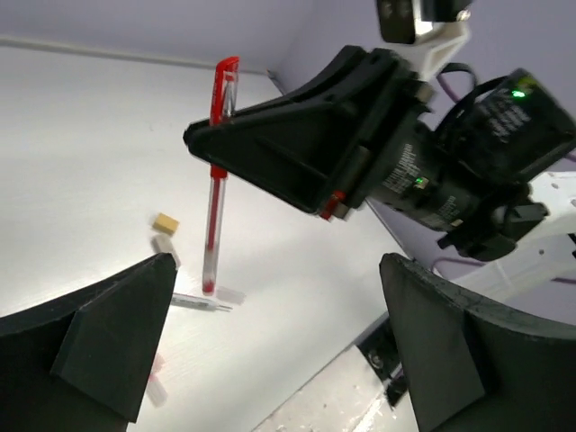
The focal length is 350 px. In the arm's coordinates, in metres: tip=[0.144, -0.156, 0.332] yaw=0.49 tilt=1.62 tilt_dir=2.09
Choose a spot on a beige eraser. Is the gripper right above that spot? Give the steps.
Beige eraser: at (165, 224)
Where the gripper would land: (116, 424)
Error right in the picture ≈ -0.016 m, after correcting for the viewing angle (in raw pixels, the point is right of the landing spot)
Error up in the picture ≈ 0.261 m
Picture right, in the arm's axes = (cos(yaw), sin(yaw)) = (cos(0.49), sin(0.49)) = (0.882, 0.471)
Picture up, in the arm's axes = (-sin(yaw), cos(yaw)) = (-0.471, 0.882)
Move = error right * picture right + error up * picture up = -0.016 * (0.882, 0.471) + 0.261 * (-0.471, 0.882) = (-0.137, 0.223) m
Target = tip + move = (0.144, -0.156) + (-0.137, 0.223) = (0.007, 0.067) m
Length of the move = sqrt((-0.137)^2 + 0.223^2) = 0.262 m
Lined up (within 0.02 m)? 0.262 >= 0.02, so no
